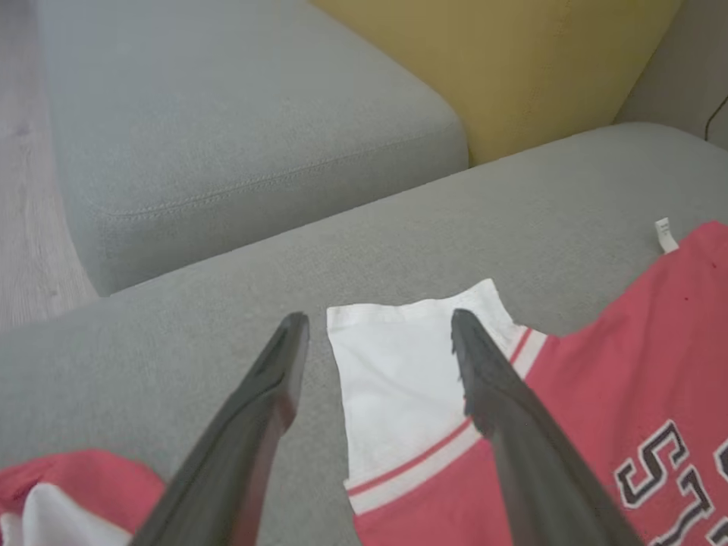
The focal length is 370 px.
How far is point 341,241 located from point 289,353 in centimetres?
25.0

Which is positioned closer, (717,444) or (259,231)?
(717,444)

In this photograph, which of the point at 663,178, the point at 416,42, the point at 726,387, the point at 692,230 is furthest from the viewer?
the point at 416,42

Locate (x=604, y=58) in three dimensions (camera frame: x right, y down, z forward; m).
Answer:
(0.361, -0.324, 0.543)

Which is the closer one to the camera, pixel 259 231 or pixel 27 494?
pixel 27 494

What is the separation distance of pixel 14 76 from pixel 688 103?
6.344 feet

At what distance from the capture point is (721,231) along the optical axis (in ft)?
1.114

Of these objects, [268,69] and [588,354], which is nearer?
[588,354]

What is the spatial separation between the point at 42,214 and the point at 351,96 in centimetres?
79.3

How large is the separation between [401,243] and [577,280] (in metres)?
0.153

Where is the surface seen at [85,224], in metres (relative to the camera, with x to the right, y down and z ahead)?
(-0.310, -0.054, 0.417)

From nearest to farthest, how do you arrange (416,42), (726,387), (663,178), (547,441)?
1. (547,441)
2. (726,387)
3. (663,178)
4. (416,42)

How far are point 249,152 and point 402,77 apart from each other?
330 mm

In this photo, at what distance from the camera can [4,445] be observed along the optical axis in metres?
0.207

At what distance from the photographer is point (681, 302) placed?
0.968 feet

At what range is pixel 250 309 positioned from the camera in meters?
0.280

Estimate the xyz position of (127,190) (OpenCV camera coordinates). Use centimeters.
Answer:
(-25.9, -9.0, 41.2)

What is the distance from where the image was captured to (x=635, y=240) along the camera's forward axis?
0.345 meters

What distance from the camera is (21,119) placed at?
1.105m

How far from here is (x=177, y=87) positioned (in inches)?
20.33

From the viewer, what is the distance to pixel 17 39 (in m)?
1.488

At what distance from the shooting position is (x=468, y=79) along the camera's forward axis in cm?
61.5

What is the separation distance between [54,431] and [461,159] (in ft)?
1.957
